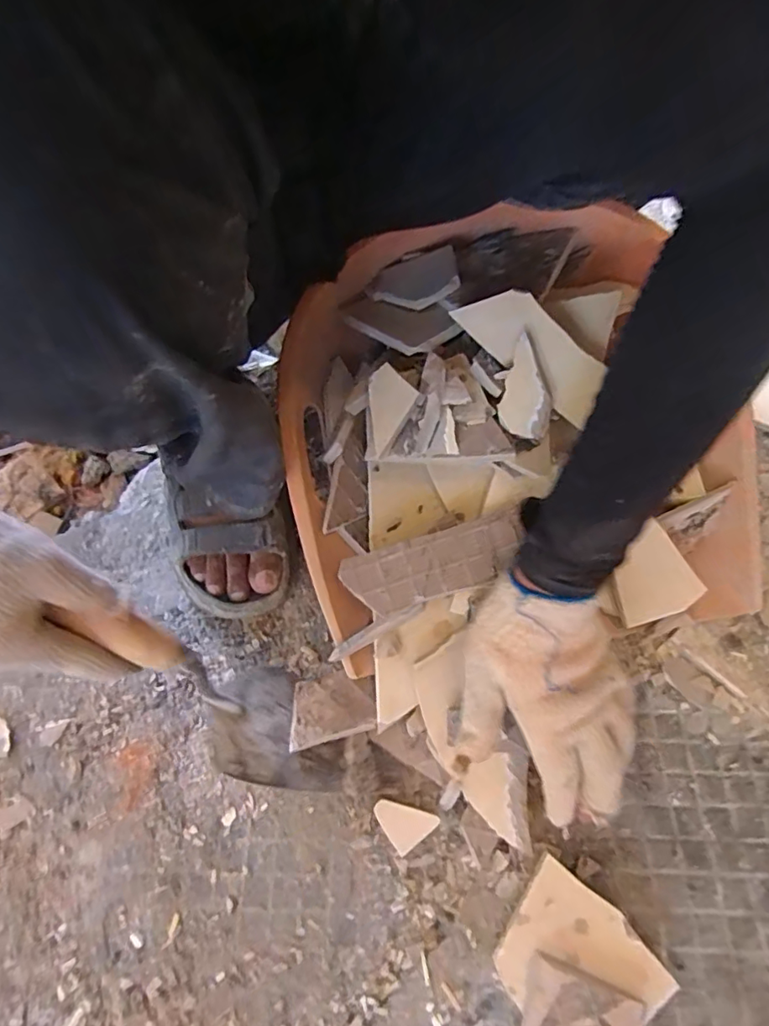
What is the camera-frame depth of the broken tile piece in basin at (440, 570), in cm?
43.3
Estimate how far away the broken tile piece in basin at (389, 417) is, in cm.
42.6
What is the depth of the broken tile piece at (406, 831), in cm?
41.8
